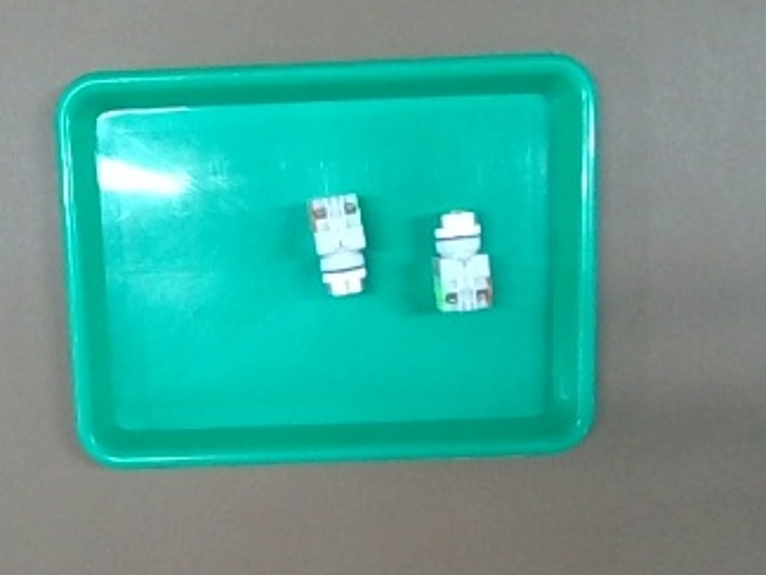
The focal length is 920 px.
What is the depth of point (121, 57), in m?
0.587
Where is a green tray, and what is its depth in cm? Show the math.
Pixel: (215, 354)
Endpoints: (68, 274), (595, 251)
Size in the image = √((595 − 68)² + (274 − 251)²) = 528 px
Actual size ≈ 33.6 cm
Distance = focal length × actual size ÷ size in the image = 920 × 33.6 ÷ 528 = 58.5 cm
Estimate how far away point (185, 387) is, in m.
0.619
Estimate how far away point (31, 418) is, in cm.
62.3
